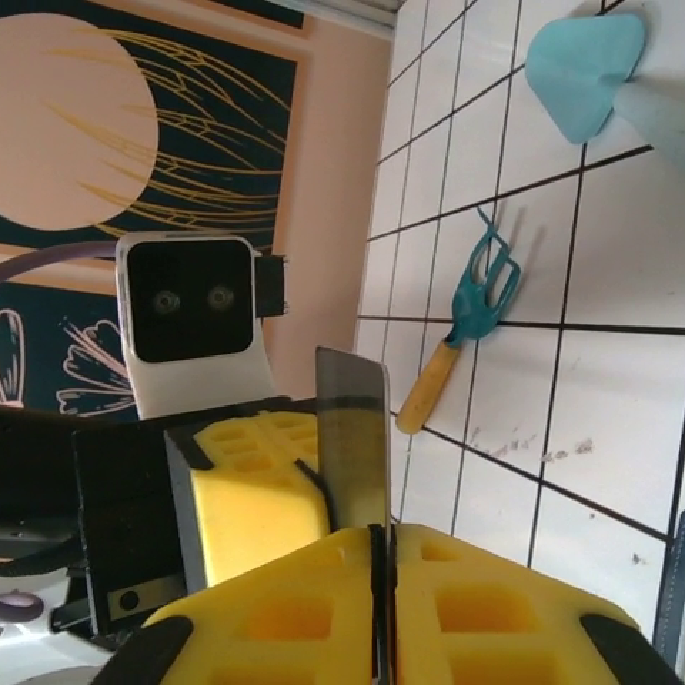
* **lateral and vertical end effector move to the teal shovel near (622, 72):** right: 14.1 centimeters, up: 7.1 centimeters
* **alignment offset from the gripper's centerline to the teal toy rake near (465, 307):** right: 7.3 centimeters, down: 10.2 centimeters
